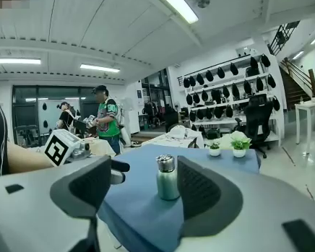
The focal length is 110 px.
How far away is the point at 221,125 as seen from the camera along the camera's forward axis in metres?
2.673

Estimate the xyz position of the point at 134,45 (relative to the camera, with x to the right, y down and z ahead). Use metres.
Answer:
(-0.536, -2.018, 2.233)

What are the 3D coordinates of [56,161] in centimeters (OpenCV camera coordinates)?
(-20.8, 8.9, 17.5)

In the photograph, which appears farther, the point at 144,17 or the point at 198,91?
the point at 198,91

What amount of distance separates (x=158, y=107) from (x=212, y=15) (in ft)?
15.578

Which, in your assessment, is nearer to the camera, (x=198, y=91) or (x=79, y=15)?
(x=79, y=15)

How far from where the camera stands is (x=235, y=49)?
4.875 meters

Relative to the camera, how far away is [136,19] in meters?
1.382

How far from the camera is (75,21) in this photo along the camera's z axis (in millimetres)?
998

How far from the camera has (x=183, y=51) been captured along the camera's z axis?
2.876 metres

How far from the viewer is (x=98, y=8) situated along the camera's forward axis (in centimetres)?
91.7

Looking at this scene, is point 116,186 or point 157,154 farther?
point 157,154

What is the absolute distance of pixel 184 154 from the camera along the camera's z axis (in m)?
0.673

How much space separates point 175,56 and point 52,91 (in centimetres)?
457.6

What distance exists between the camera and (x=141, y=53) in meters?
2.693

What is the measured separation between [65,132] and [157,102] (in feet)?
19.011

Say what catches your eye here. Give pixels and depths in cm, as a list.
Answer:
- bottle (166, 177): 31.9 cm

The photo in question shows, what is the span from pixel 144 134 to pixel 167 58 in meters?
3.093
